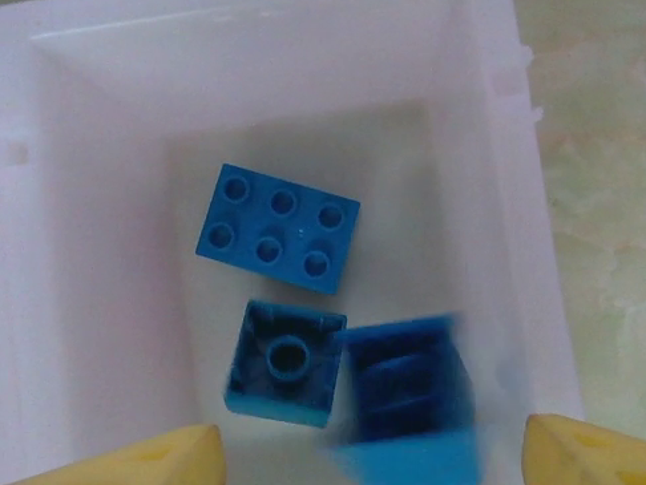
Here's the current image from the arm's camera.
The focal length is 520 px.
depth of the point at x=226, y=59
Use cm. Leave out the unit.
14.0
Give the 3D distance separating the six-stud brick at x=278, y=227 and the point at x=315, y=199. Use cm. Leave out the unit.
1.5
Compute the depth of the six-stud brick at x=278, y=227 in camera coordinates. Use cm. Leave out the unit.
17.1
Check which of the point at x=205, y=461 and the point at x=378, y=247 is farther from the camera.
point at x=378, y=247
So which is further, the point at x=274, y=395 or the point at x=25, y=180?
point at x=274, y=395
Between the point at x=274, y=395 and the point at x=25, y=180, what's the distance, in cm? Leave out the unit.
9.4
